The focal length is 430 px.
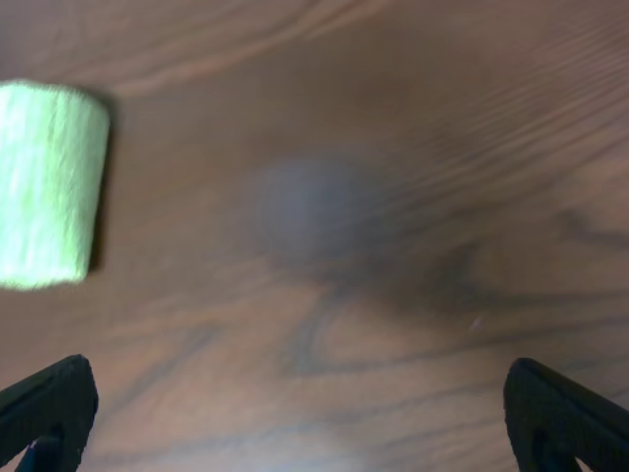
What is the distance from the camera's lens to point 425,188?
10.31 inches

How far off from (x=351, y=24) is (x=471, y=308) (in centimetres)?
21.3

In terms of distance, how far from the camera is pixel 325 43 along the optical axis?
0.305 m

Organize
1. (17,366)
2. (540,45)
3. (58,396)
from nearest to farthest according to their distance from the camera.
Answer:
(58,396) → (17,366) → (540,45)

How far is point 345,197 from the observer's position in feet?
0.874

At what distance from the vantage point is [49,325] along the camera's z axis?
26.4cm

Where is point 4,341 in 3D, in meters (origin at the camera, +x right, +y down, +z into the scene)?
(-0.201, 0.069, 0.265)

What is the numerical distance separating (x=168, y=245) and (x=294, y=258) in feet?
0.274

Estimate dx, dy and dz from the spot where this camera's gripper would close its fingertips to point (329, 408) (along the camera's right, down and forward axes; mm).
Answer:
(13, 59, 135)

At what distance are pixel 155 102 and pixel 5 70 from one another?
149mm

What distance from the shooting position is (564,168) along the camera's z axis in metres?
0.255

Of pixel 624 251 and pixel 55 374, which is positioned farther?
pixel 624 251

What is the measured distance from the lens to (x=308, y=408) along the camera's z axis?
0.231m

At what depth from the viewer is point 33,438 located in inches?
2.92

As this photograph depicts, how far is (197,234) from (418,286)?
14.0 cm

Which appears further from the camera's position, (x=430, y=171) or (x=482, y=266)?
(x=430, y=171)

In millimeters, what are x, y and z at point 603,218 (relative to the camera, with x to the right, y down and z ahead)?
(161, -10, 243)

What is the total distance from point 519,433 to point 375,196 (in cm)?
18.6

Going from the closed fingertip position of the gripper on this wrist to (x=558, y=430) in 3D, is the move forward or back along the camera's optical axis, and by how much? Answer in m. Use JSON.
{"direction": "back", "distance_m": 0.018}

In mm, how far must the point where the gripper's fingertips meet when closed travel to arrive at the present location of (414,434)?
154

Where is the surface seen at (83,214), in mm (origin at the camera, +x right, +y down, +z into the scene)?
(-149, -14, 266)

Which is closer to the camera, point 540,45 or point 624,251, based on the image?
point 624,251

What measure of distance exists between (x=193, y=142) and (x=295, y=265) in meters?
0.117

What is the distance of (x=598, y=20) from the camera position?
283 mm

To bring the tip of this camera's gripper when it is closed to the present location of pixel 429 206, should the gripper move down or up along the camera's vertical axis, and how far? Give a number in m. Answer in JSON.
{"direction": "up", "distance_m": 0.052}

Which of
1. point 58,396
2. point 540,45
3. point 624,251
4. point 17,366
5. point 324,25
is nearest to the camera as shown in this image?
point 58,396

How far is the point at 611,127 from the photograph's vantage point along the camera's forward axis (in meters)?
0.259
